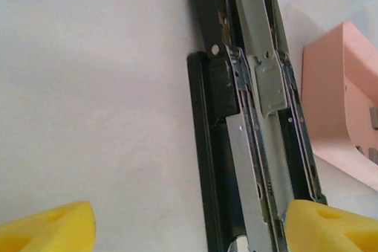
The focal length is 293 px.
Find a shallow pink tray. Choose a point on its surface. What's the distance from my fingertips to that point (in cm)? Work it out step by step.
Where the fingertips would meet: at (190, 215), depth ~ 9.4 cm
Shallow pink tray: at (333, 77), depth ~ 24.7 cm
Ahead = object depth - fingertip depth = 24.7 - 9.4 = 15.3 cm
Right of the fingertips ~ 12.5 cm
Down from the fingertips ~ -5.9 cm
Distance = sqrt(ahead**2 + right**2 + down**2) = sqrt(15.3**2 + 12.5**2 + (-5.9)**2) = 20.6 cm
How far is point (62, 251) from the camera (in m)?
0.072
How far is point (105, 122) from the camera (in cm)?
15.1
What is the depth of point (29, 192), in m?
0.123
